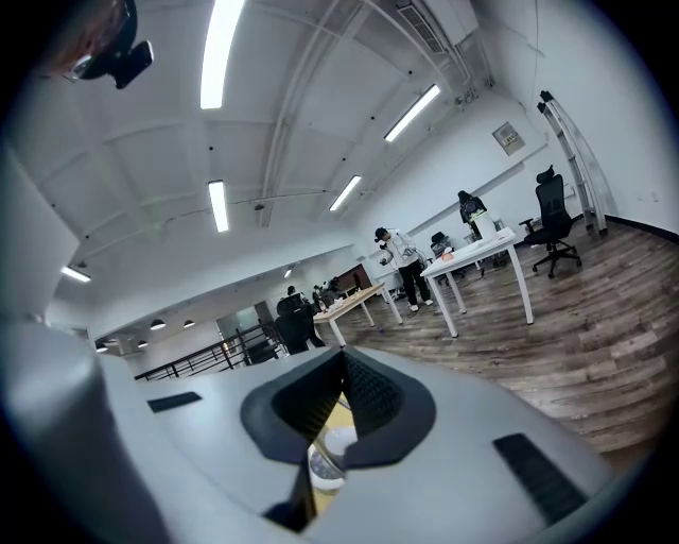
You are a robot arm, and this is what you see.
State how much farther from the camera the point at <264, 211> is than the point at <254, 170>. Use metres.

1.10 metres

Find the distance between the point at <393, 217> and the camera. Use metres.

4.30 metres

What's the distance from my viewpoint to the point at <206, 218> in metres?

2.97 metres

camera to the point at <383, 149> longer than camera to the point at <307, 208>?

no

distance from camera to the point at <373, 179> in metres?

4.10 metres

